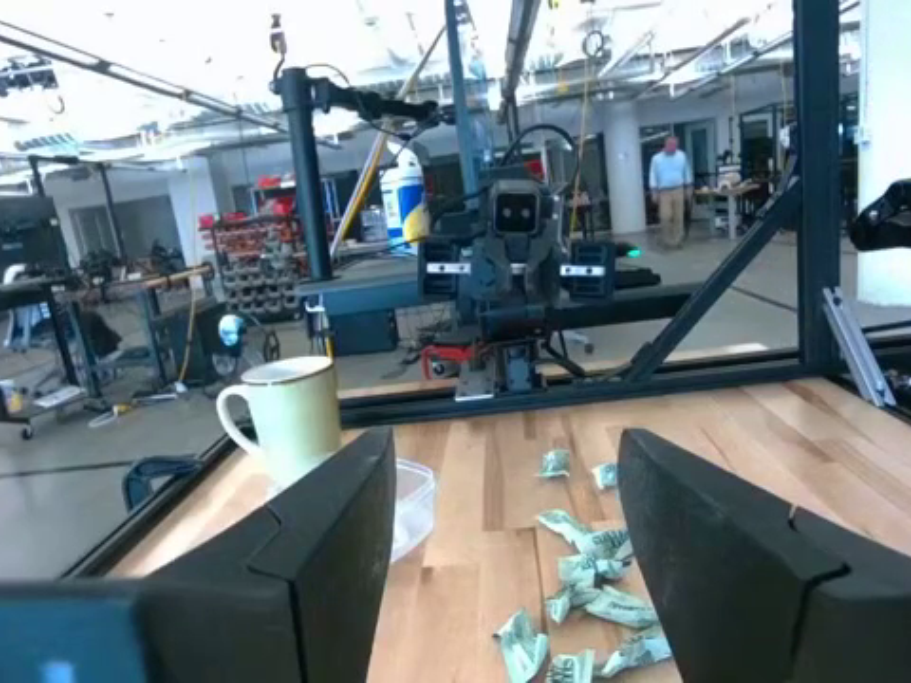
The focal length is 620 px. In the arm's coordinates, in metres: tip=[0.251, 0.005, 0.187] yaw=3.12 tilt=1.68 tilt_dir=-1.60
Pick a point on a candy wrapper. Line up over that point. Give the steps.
Candy wrapper: pixel (520, 644)
Spot straight below the gripper: below the image
Gap right in the image ≈ 0.001 m
Gap up in the image ≈ 0.157 m
Image right, in the arm's axes = (cos(yaw), sin(yaw)) = (cos(3.12), sin(3.12)) = (-1.000, 0.022)
Image up, in the arm's axes = (-sin(yaw), cos(yaw)) = (-0.022, -1.000)
Move = gap right × image right + gap up × image up = 0.001 × (-1.000, 0.022) + 0.157 × (-0.022, -1.000) = (-0.004, -0.157) m
Target = tip + move = (0.251, 0.005) + (-0.004, -0.157) = (0.247, -0.152) m
Distance to move = √((-0.004)² + (-0.157)²) = 0.157 m
Lined up before the move (within 0.02 m)? 0.157 ≥ 0.02, so no
